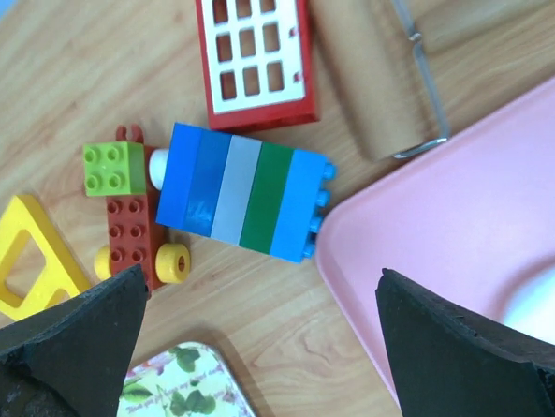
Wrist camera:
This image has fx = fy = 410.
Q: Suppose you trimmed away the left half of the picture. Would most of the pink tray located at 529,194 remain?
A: Yes.
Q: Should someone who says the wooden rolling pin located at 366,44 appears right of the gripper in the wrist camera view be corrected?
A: No.
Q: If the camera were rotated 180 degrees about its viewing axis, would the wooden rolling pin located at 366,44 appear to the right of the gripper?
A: No.
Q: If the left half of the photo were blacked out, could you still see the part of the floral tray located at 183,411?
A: No.
